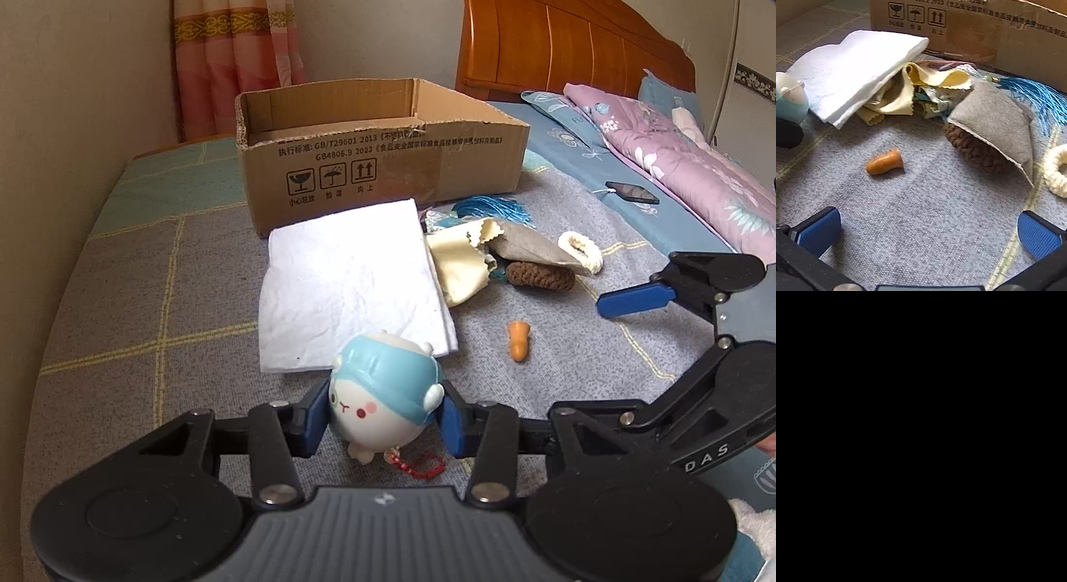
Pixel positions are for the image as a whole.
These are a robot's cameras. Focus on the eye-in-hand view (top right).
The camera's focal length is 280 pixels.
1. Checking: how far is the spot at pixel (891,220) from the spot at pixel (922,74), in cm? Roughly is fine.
Roughly 11 cm in a straight line.
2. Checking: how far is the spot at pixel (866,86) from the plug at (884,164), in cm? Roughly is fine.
Roughly 6 cm in a straight line.
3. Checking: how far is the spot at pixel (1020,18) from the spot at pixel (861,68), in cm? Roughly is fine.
Roughly 15 cm in a straight line.
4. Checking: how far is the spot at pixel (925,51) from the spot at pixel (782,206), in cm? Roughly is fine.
Roughly 22 cm in a straight line.
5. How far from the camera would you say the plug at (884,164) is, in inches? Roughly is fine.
7 in from the camera.
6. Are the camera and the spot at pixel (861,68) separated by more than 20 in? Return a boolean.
false
